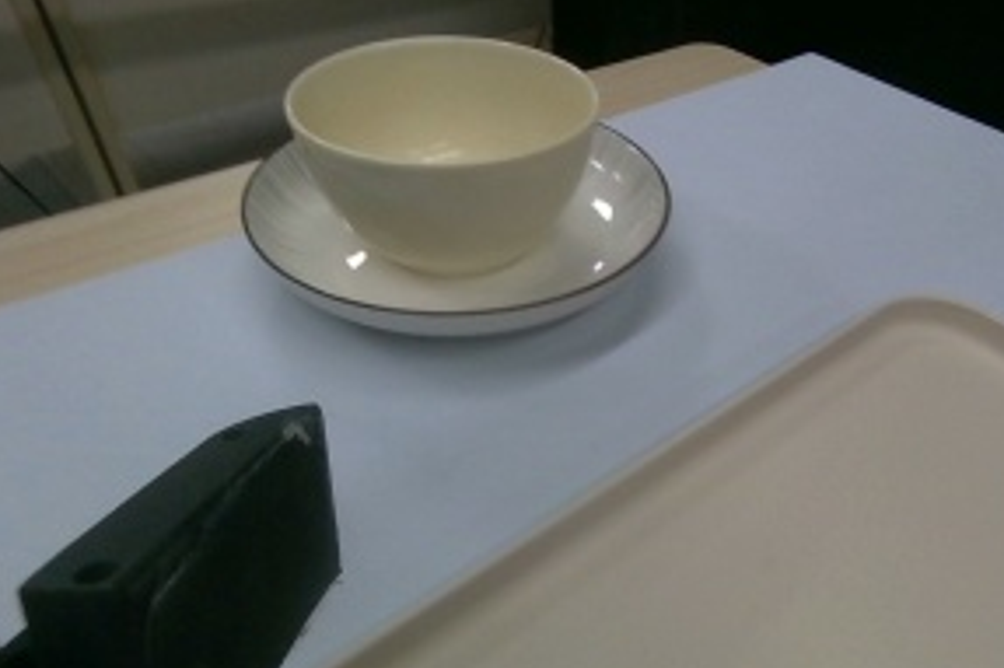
will need to grip the cup located at column 439, row 120, how wide is it
Tell me briefly.

Close to 103 millimetres.

